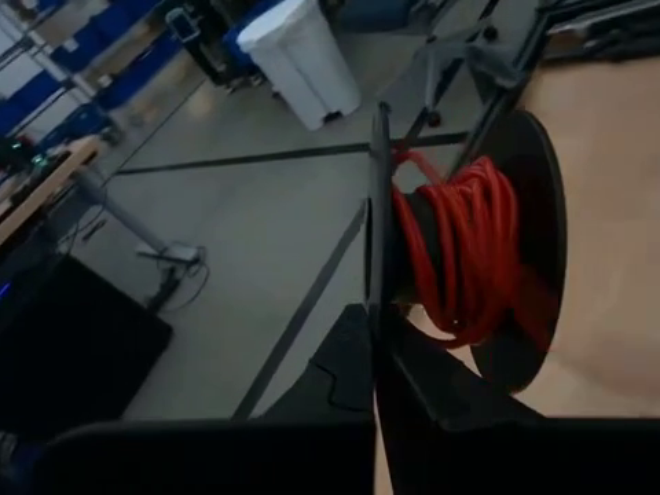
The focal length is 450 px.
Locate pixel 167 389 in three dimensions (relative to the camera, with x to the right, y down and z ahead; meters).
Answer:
(-0.644, 0.563, 1.761)

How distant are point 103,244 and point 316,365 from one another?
356.2 cm

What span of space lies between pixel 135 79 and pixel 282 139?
9.934 ft

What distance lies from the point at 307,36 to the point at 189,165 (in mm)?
1567

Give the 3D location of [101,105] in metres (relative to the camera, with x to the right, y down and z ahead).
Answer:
(-2.420, -1.504, 4.740)

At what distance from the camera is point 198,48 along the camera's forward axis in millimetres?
3645

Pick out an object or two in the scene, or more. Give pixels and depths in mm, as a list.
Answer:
- black spool [524, 248]: 108 mm

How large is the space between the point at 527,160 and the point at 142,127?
206.54 inches

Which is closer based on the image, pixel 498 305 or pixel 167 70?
pixel 498 305

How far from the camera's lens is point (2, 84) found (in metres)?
4.30

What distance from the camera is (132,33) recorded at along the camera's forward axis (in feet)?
15.57

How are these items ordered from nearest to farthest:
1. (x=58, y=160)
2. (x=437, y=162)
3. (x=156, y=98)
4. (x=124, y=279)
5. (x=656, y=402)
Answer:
(x=656, y=402), (x=437, y=162), (x=58, y=160), (x=124, y=279), (x=156, y=98)

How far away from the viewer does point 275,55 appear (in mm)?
2242

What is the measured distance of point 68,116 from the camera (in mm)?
4596

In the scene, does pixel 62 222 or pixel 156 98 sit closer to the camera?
pixel 62 222

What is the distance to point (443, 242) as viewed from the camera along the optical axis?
10.8 cm

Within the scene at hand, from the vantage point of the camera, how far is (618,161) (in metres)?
0.33

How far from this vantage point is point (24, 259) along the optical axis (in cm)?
196.2
